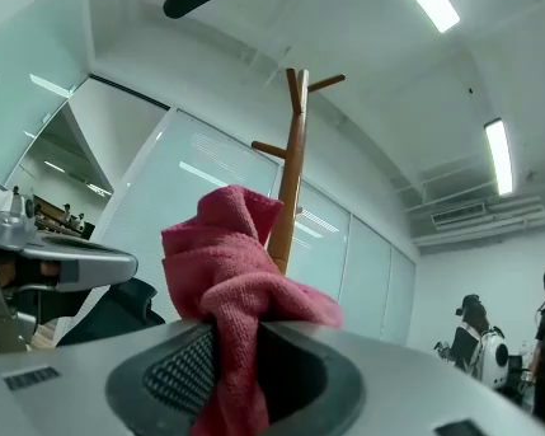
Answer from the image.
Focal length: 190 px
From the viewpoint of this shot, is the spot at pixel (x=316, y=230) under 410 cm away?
yes
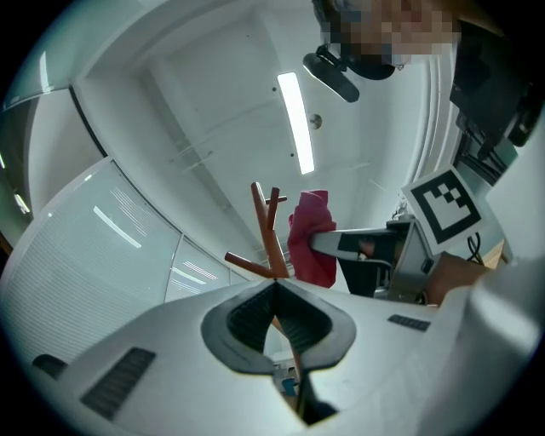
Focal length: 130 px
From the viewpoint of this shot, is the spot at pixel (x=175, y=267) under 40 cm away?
no
